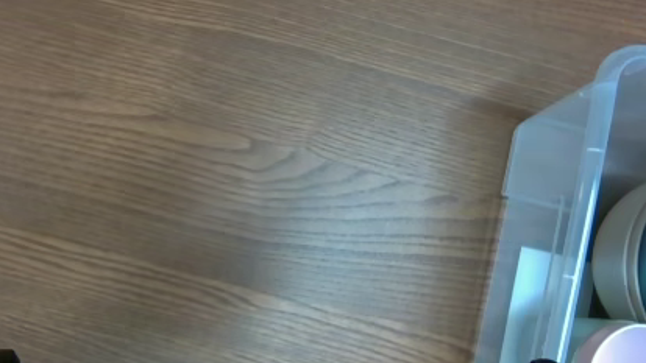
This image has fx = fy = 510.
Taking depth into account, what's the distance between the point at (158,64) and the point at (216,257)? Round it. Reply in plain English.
Just about 0.17 meters.

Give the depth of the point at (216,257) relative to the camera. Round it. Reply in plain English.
Looks like 0.42 meters.

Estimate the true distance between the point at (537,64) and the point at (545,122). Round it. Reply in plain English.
Straight line: 0.07 meters.

